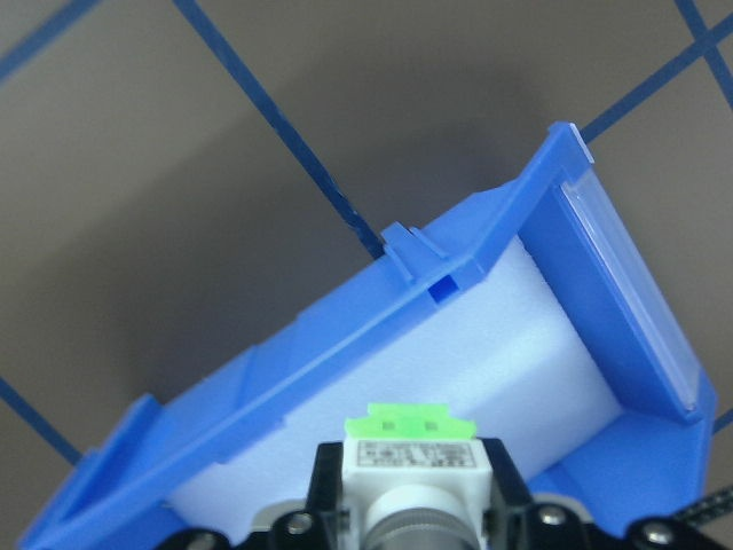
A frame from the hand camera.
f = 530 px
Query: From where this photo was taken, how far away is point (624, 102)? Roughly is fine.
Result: Point (624, 102) sits about 0.33 meters away.
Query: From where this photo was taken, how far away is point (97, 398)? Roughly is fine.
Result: Point (97, 398) sits about 0.35 meters away.
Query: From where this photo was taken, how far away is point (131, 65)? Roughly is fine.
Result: Point (131, 65) sits about 0.31 meters away.
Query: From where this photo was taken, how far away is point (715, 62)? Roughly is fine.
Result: Point (715, 62) sits about 0.33 meters away.
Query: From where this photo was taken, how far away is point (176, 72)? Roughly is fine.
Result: Point (176, 72) sits about 0.31 meters away.
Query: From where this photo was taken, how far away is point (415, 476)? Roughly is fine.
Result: Point (415, 476) sits about 0.13 meters away.
